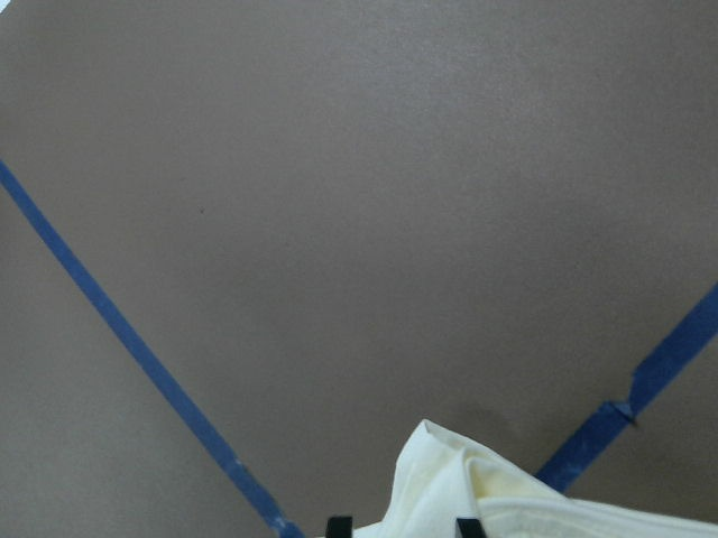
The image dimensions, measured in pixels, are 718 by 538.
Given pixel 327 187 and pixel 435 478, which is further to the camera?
pixel 327 187

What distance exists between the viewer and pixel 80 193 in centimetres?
28.7

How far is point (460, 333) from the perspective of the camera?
19.7 cm

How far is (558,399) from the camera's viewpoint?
181 millimetres

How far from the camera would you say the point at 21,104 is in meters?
0.314

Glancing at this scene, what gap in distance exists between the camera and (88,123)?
0.290 m

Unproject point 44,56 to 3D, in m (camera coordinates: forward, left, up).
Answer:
(0.311, 0.190, 0.127)

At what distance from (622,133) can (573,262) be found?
4.8cm

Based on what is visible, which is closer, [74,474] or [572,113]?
[572,113]

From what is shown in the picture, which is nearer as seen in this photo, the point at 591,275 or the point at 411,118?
the point at 591,275

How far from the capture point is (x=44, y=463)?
0.910 feet

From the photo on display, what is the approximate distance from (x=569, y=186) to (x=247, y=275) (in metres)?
0.141

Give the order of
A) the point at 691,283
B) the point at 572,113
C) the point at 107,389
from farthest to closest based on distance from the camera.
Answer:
1. the point at 107,389
2. the point at 572,113
3. the point at 691,283

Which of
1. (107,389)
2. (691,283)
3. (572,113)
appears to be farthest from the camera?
(107,389)

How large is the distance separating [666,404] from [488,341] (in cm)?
6.0

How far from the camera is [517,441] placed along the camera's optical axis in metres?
0.185

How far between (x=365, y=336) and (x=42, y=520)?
0.211 meters

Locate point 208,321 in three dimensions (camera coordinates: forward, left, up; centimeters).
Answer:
(24.4, 7.2, -2.5)

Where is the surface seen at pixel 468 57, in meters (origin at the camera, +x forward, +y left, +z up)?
(0.206, -0.043, 0.084)

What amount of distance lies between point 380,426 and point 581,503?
0.247 feet

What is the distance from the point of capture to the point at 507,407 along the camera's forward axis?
0.187 m

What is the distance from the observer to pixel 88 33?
0.297 meters

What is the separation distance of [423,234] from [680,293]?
0.297ft
